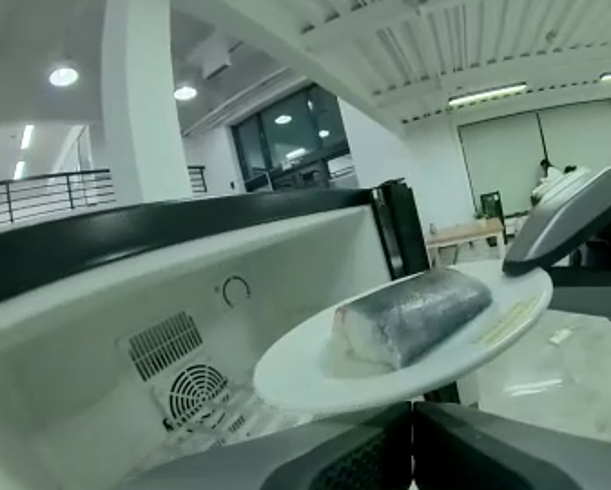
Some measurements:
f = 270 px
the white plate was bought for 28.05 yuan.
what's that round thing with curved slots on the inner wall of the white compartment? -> it looks like a round fan grille or vent cover.
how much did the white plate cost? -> 28.05 yuan
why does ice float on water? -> ice is less dense than liquid water because water expands when it freezes.
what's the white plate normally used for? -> serving or holding food
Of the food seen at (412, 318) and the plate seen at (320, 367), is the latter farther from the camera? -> yes
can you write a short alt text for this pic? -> a white plate with a silvery, fish-like piece of food is held in front of an open white compartment.
